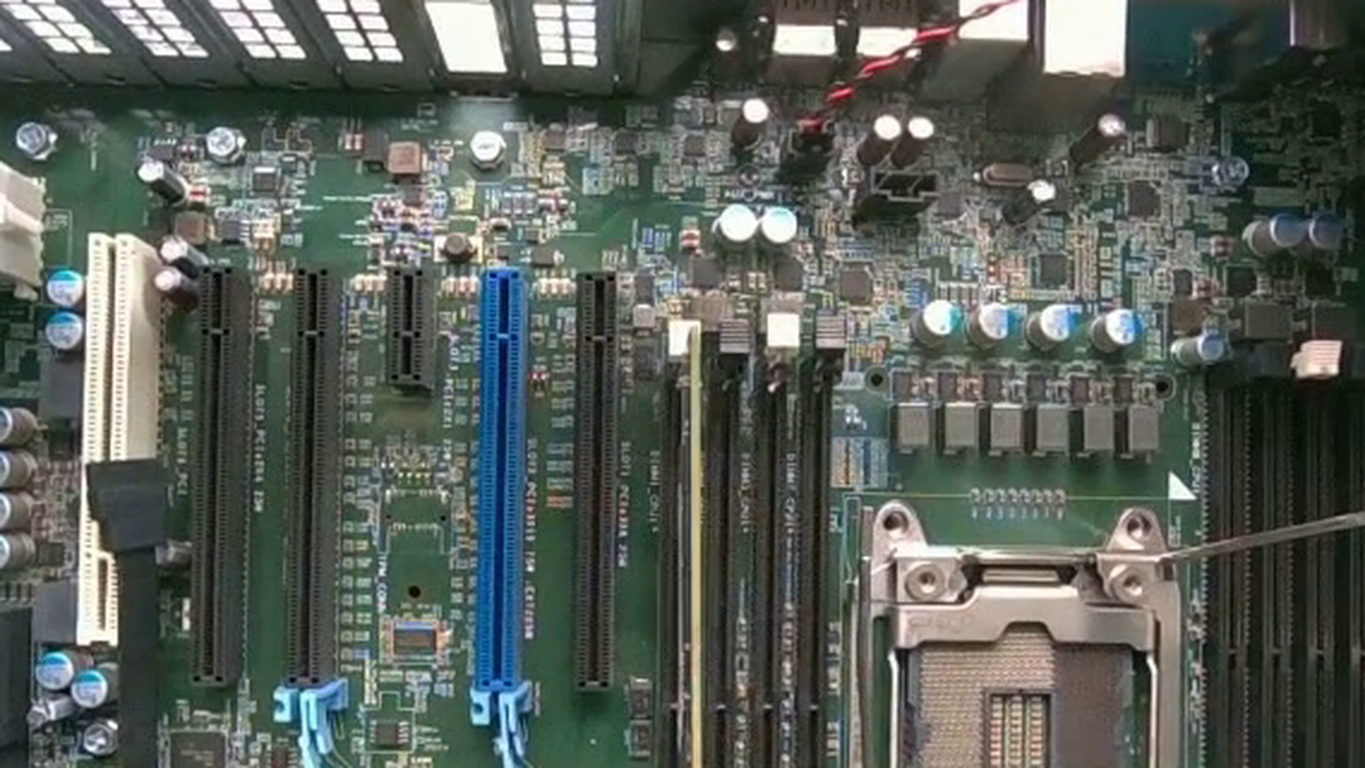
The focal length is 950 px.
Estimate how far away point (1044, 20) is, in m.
0.187
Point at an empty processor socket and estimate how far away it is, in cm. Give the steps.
Location: (1023, 728)
Opposite edges: (889, 728), (1183, 720)
Size in the image = √((1183 - 889)² + (728 - 720)²) = 294 px
True size ≈ 6.8 cm
Depth = focal length · true size / size in the image = 950 · 6.8 / 294 = 22.0 cm
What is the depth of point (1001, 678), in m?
0.210
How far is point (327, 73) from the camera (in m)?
0.204
